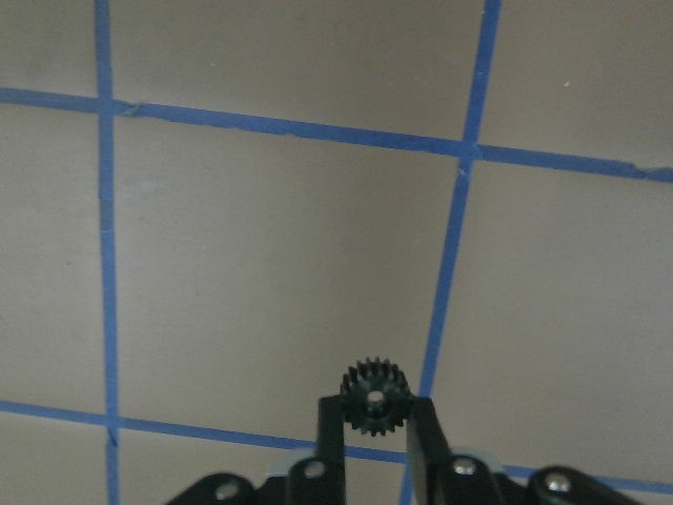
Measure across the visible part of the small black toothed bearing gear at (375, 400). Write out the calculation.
Actual size: about 2.3 cm
Opposite edges: (360, 362), (388, 430)
Size in pixels = sqrt((388 - 360)^2 + (430 - 362)^2) = 74 px
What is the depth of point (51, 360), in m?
0.375
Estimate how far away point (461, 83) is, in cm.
30.5
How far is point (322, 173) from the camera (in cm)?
32.5
